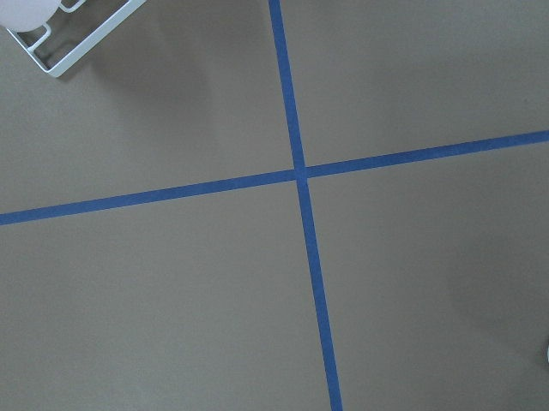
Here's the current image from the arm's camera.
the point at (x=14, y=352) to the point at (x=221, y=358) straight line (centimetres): 18.9
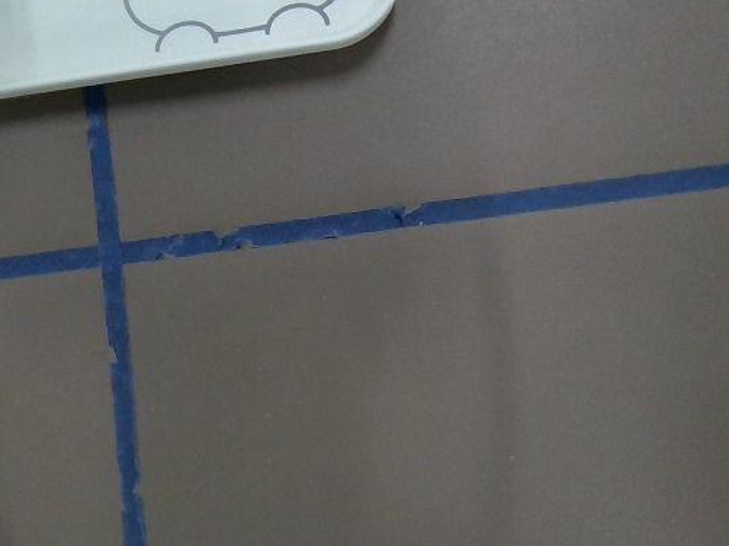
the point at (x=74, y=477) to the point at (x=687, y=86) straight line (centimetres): 31.4
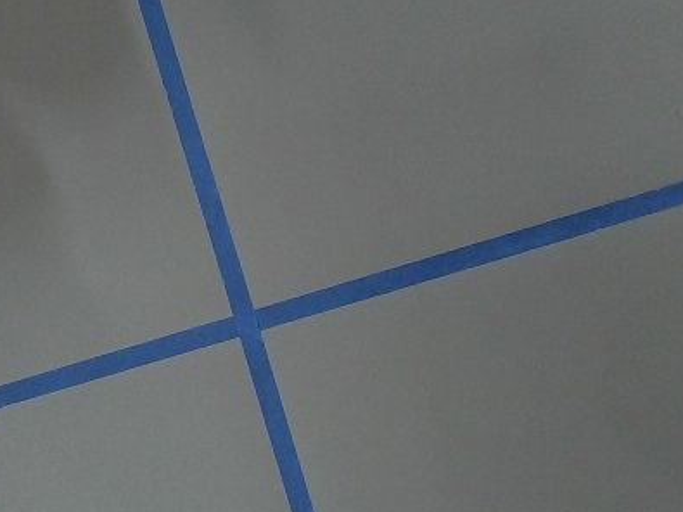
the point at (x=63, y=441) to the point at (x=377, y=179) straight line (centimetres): 19.0
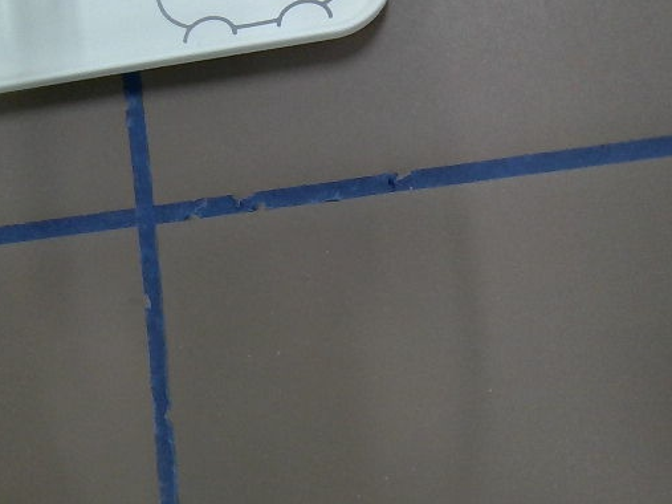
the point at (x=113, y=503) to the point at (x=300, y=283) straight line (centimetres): 14.9
